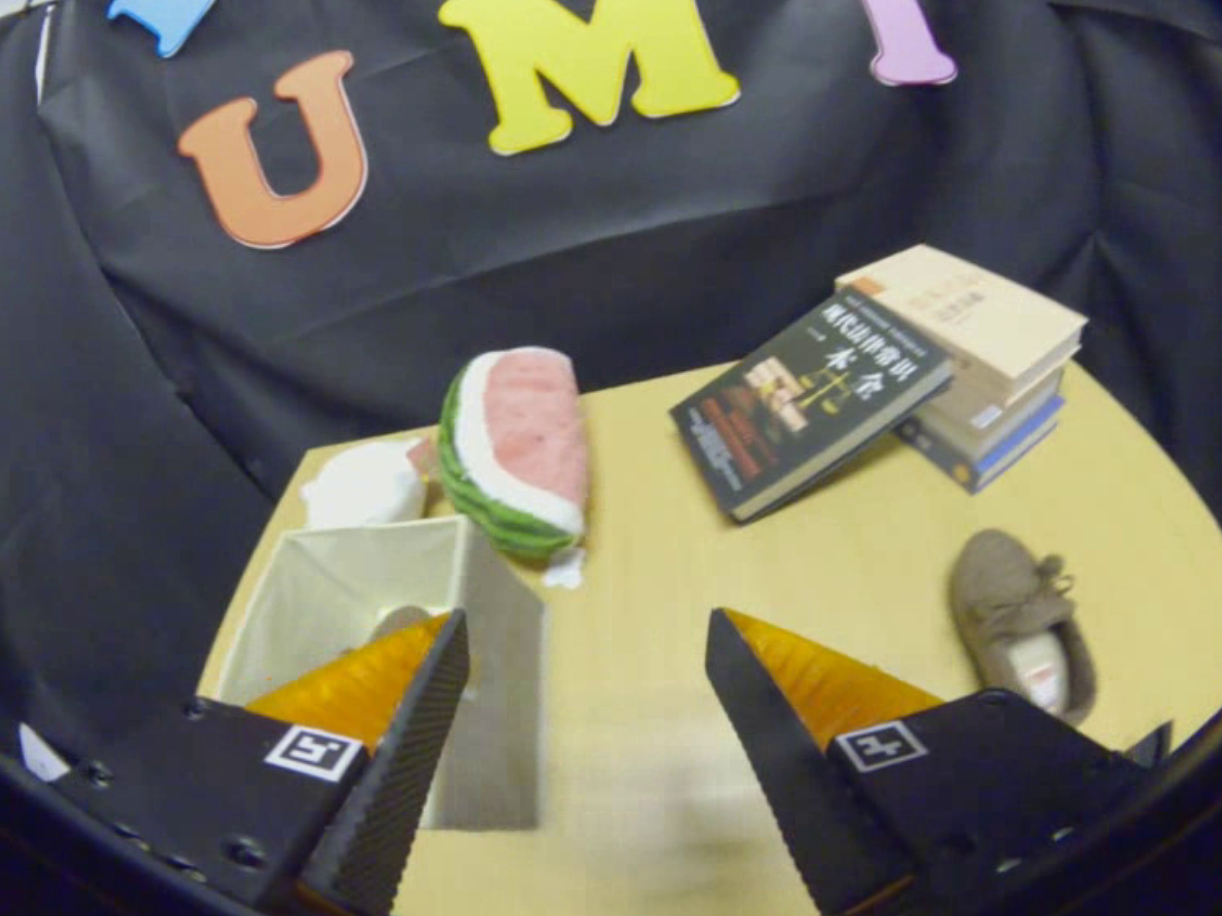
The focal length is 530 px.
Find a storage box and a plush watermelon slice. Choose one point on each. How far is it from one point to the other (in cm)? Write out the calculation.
Storage box: pixel (349, 573), depth ≈ 42.8 cm
Plush watermelon slice: pixel (509, 417), depth ≈ 51.0 cm
Difference across the image ≈ 22.3 cm
Depth difference = 51.0 - 42.8 = 8.2 cm
Distance = √(difference across the image² + depth difference²) = √(22.3² + 8.2²) = 23.8 cm
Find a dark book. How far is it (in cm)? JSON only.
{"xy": [843, 373], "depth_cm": 47.9}
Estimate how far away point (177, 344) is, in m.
0.764
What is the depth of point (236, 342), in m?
0.776
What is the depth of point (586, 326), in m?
0.803
